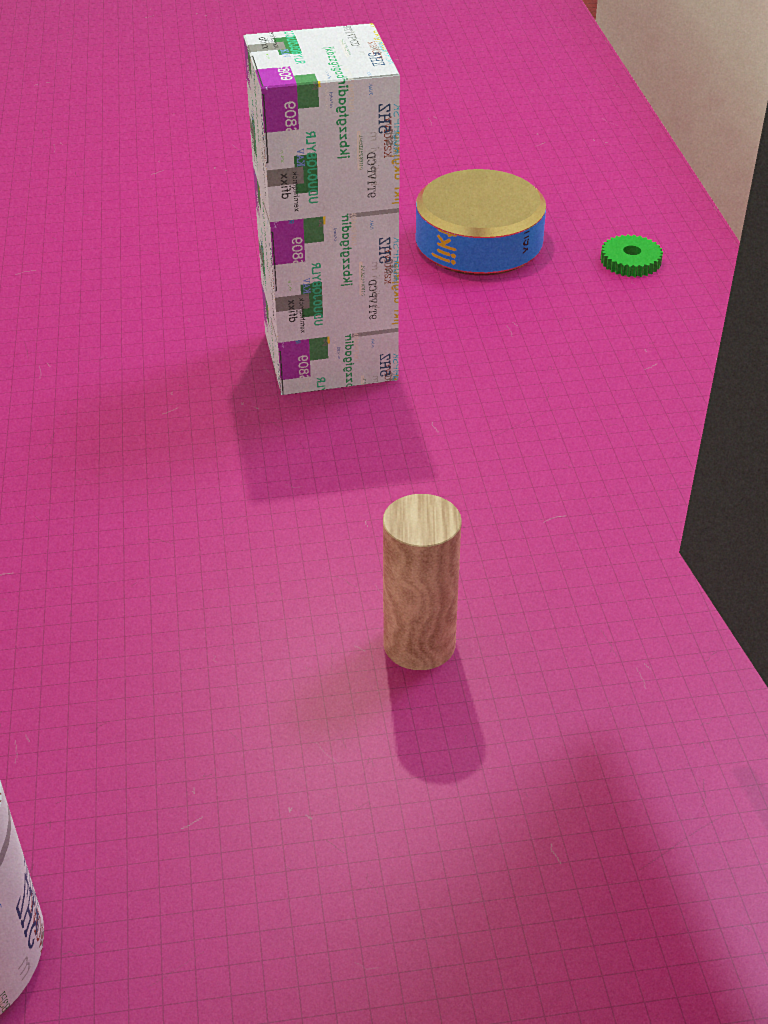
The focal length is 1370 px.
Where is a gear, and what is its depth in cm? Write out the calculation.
Pixel: (631, 255)
Edge pixels: (601, 251), (661, 260)
Size in pixels = sqrt((661 - 601)^2 + (260 - 251)^2) = 61 px
Physical size: about 3.9 cm
Depth = focal length * physical size / size in pixels = 1370 * 3.9 / 61 = 87.6 cm
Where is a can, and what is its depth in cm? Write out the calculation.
Pixel: (480, 222)
Edge pixels: (416, 222), (544, 222)
Size in pixels = 544 - 416 = 128 px
Physical size: about 8.3 cm
Depth = focal length * physical size / size in pixels = 1370 * 8.3 / 128 = 88.8 cm
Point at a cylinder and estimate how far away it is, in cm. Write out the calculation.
Pixel: (420, 580)
Edge pixels: (383, 582), (458, 582)
Size in pixels = 458 - 383 = 75 px
Physical size: about 3.3 cm
Depth = focal length * physical size / size in pixels = 1370 * 3.3 / 75 = 60.3 cm
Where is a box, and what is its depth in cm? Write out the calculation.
Pixel: (327, 203)
Edge pixels: (319, 28), (345, 386)
Size in pixels = sqrt((345 - 319)^2 + (386 - 28)^2) = 359 px
Physical size: about 19.8 cm
Depth = focal length * physical size / size in pixels = 1370 * 19.8 / 359 = 75.6 cm
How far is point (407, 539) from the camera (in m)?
0.586
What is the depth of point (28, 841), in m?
0.568
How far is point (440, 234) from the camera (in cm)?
87.5
